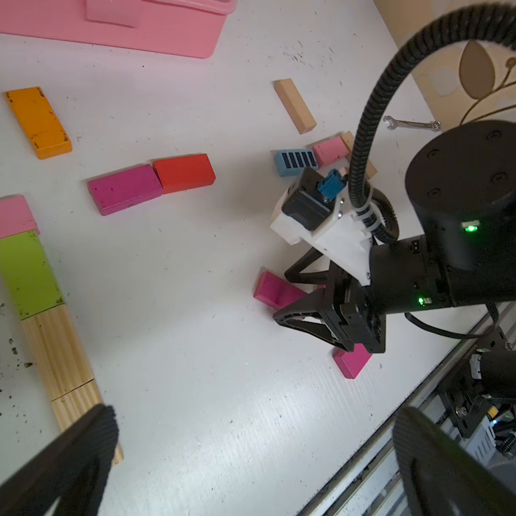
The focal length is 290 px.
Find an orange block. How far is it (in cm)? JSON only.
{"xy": [30, 104], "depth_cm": 25.1}
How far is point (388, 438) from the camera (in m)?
0.329
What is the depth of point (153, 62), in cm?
33.5
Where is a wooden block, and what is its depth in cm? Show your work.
Pixel: (285, 88)
Endpoints: (280, 80), (309, 130)
Apparent size = √((309 - 280)² + (130 - 80)²) = 58 px
True size ≈ 8.0 cm
Depth = focal length × true size / apparent size = 290 × 8.0 / 58 = 40.0 cm
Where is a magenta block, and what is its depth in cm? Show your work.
Pixel: (118, 190)
Endpoints: (94, 199), (157, 177)
Apparent size = √((157 - 94)² + (199 - 177)²) = 67 px
True size ≈ 6.0 cm
Depth = focal length × true size / apparent size = 290 × 6.0 / 67 = 26.0 cm
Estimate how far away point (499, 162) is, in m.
0.145
